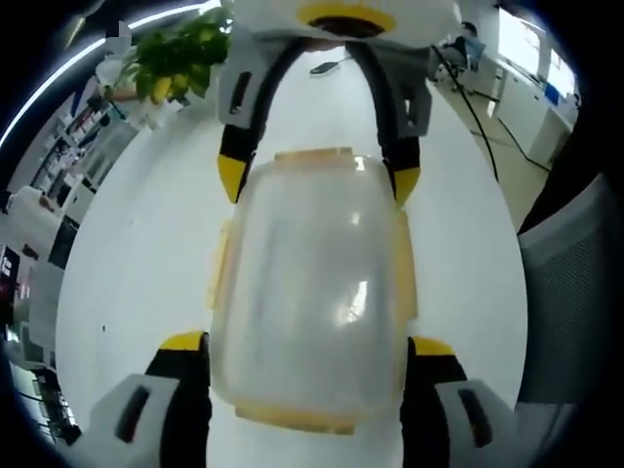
[request] Which would the camera see as farther away: the spot at pixel column 175, row 187 or the spot at pixel column 140, row 161?
[reply] the spot at pixel column 140, row 161
[request] How far away from the viewer does the spot at pixel column 372, row 143 sit? (Unit: inches)
[reply] 9.7 inches
[request] Find the depth of the spot at pixel column 475, row 196. (Unit: inches)
[reply] 7.3 inches
[request] Who's closer to the camera, the spot at pixel column 448, row 352 or the spot at pixel column 346, row 102?
[reply] the spot at pixel column 448, row 352
[request] What distance is the spot at pixel column 298, row 74 from the camera at? (Unit: inches)
[reply] 17.2 inches
